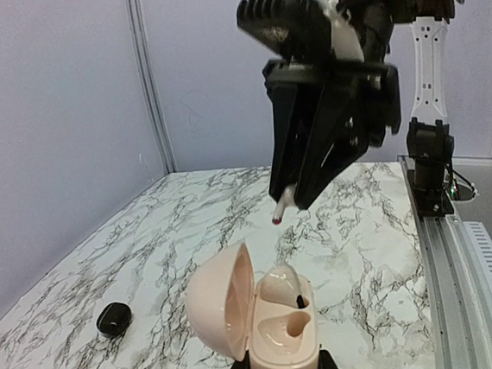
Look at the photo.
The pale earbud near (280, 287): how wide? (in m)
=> 0.013 meters.
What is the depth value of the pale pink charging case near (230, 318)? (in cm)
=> 7.5 centimeters.
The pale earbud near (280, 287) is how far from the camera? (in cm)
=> 9.4 centimeters.
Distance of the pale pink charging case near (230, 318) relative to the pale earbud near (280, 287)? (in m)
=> 0.024 meters.
